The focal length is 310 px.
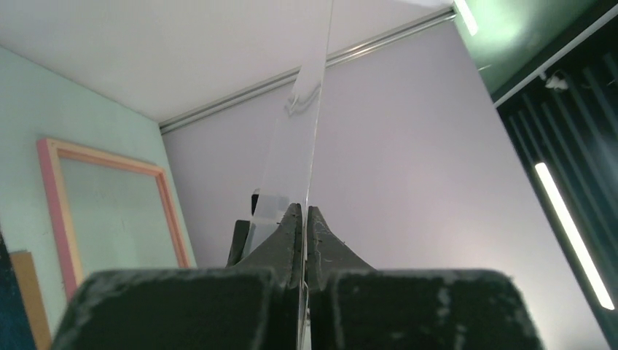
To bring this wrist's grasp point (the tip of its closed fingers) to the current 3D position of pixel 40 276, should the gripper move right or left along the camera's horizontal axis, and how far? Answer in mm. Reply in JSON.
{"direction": "left", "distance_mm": 389}

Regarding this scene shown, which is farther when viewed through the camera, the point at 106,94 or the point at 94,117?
the point at 106,94

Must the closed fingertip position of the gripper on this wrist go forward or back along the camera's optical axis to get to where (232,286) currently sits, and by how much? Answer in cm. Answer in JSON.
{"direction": "back", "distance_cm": 11.6}

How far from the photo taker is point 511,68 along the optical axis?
2.152 meters

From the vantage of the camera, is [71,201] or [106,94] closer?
[71,201]

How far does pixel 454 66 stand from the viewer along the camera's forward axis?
882 millimetres

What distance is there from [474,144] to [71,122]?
95.3cm

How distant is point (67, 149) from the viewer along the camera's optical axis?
0.559 meters

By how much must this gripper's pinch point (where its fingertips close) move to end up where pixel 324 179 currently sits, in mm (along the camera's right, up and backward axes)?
(42, 9, -752)

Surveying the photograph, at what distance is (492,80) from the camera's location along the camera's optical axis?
228.5 centimetres

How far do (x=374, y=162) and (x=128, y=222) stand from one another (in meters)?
0.627

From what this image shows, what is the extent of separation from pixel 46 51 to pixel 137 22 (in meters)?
0.172

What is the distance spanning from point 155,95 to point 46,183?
380mm

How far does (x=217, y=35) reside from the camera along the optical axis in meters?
0.685

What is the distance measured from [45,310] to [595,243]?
116.09 inches

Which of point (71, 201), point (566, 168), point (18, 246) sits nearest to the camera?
point (18, 246)

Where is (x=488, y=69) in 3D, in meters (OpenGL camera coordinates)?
(1.227, 0.734, -2.142)

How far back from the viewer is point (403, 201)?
863 mm

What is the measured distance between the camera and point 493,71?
217.1 centimetres

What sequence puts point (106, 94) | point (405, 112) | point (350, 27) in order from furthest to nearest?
point (405, 112) → point (350, 27) → point (106, 94)

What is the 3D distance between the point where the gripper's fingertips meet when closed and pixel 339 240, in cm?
5.2

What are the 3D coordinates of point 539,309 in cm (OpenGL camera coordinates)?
(57.7, -33.6, -78.1)

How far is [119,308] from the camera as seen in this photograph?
1.26 inches

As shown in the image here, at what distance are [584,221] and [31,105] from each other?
294.1 cm

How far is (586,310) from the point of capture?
2.520 feet

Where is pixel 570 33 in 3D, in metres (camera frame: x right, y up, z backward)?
(1.475, 0.807, -1.763)

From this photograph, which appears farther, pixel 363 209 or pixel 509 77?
pixel 509 77
